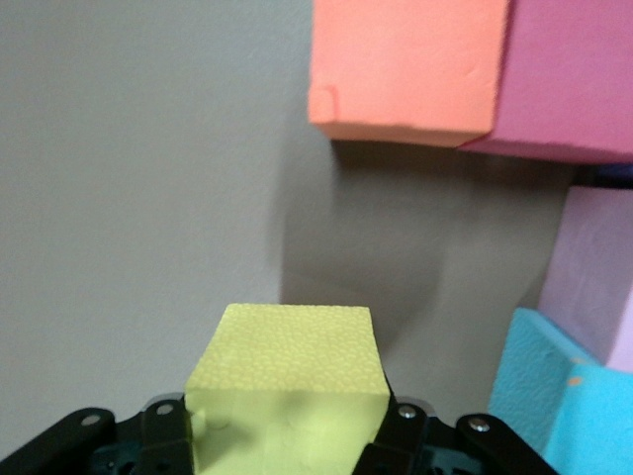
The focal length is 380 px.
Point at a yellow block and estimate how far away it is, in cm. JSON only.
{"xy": [287, 391], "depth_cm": 11.1}
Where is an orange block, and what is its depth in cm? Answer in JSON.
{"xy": [406, 71], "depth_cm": 12.6}
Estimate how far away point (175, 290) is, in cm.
21.7
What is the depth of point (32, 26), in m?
0.201
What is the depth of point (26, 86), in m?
0.208
